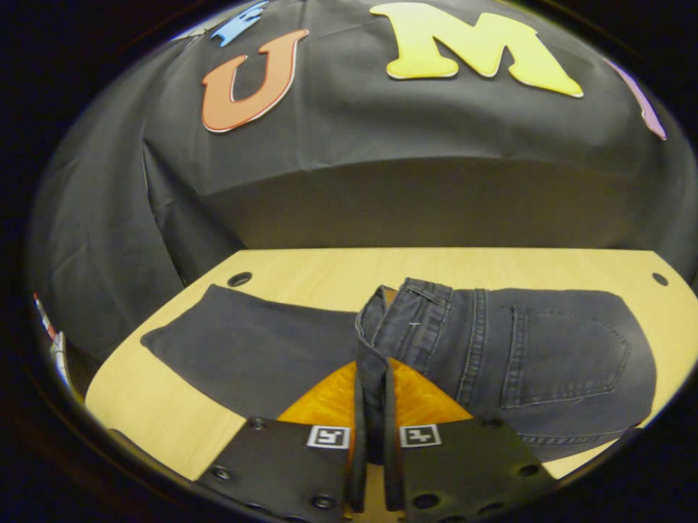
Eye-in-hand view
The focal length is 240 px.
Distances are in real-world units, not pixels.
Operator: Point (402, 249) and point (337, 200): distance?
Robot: 16.5 cm
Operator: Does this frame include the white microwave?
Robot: no
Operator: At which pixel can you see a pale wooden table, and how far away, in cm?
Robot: (313, 272), 40.7 cm
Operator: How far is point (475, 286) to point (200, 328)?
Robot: 39.1 cm
